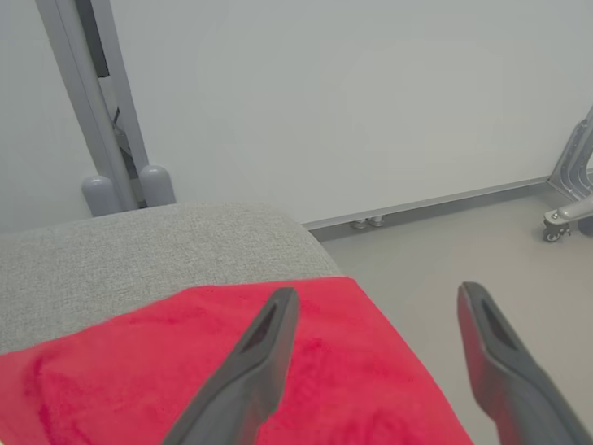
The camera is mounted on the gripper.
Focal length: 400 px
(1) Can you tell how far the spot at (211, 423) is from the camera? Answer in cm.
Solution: 7
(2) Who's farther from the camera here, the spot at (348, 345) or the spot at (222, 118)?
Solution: spot at (222, 118)
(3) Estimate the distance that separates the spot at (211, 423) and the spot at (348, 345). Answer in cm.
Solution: 18
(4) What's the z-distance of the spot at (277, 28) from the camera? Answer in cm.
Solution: 56
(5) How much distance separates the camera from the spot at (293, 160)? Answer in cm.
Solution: 71
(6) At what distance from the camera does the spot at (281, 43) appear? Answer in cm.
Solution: 57
